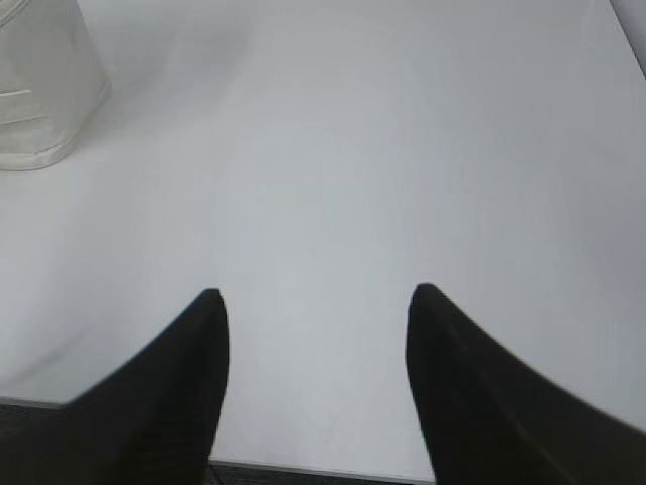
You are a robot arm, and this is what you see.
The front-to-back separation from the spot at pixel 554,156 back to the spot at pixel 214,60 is 8.3 cm.
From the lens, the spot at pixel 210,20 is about 54.4 cm away.
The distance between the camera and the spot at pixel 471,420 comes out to 7.9 cm.
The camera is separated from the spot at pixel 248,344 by 32.5 cm.
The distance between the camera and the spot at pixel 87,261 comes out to 36.5 cm.
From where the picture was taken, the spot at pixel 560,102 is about 46.0 cm away.
